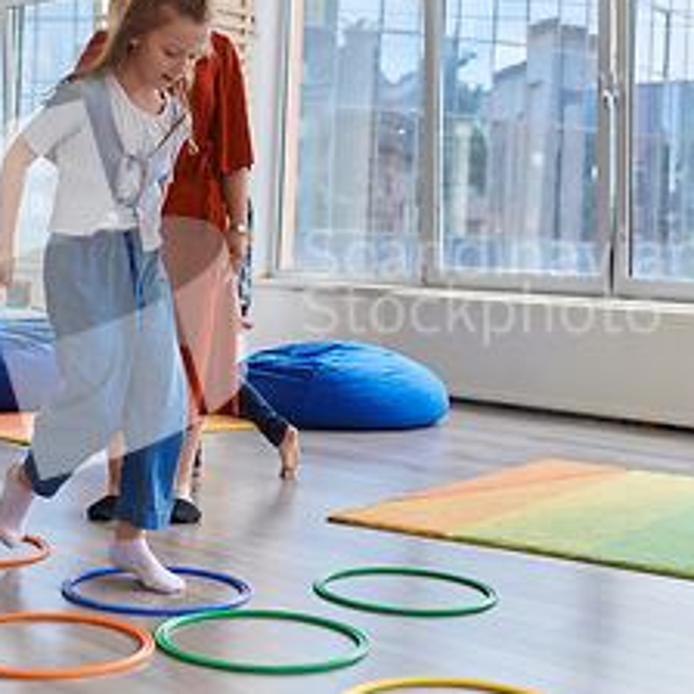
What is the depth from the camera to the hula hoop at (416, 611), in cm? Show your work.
Edge pixels: (312, 585), (497, 597)
Real size across the view ~ 35.6 cm
Size in the image = sqrt((497 - 312)**2 + (597 - 585)**2) = 185 px
Focal length ~ 1240 px
Depth = focal length * real size / size in the image = 1240 * 35.6 / 185 = 238.6 cm
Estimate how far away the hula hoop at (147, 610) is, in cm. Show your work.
Edge pixels: (60, 589), (251, 593)
Real size across the view ~ 35.5 cm
Size in the image = sqrt((251 - 60)**2 + (593 - 589)**2) = 191 px
Depth = focal length * real size / size in the image = 1240 * 35.5 / 191 = 230.5 cm
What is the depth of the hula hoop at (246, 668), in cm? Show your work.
Edge pixels: (153, 636), (368, 650)
Real size across the view ~ 33.5 cm
Size in the image = sqrt((368 - 153)**2 + (650 - 636)**2) = 215 px
Depth = focal length * real size / size in the image = 1240 * 33.5 / 215 = 193.2 cm
